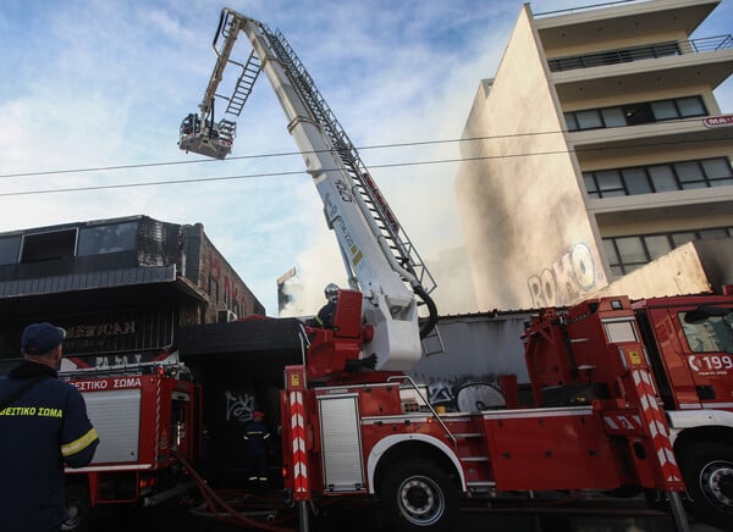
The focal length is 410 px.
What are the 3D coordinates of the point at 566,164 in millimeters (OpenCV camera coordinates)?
(8613, -4399, 17891)

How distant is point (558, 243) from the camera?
19125 mm

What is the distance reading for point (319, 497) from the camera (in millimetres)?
5496

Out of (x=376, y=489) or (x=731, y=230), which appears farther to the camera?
(x=731, y=230)

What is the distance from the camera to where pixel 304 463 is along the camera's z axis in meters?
5.12

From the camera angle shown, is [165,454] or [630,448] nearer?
[630,448]

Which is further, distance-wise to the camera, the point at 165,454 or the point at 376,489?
the point at 165,454

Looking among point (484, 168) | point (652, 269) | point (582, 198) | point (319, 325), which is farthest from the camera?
point (484, 168)

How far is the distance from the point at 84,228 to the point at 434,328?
11.4 m

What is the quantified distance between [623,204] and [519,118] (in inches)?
299

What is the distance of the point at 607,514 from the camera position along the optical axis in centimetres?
583

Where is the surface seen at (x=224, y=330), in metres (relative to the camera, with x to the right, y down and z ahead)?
(-3.86, 1.74, 11.25)

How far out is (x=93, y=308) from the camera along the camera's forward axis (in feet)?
41.8

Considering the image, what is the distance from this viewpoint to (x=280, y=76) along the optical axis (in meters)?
10.3

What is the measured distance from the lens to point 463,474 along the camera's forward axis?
5.21 metres

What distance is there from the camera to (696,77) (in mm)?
19625

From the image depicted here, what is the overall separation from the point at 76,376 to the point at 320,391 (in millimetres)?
4652

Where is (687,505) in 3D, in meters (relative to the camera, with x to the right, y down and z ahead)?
(3.87, 2.90, 5.01)

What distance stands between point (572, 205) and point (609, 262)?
282 cm

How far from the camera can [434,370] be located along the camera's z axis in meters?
11.8

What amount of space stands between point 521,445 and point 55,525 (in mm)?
4694

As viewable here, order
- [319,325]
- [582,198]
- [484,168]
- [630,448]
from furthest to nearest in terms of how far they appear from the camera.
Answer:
[484,168] → [582,198] → [319,325] → [630,448]

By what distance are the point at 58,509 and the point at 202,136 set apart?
13601 millimetres
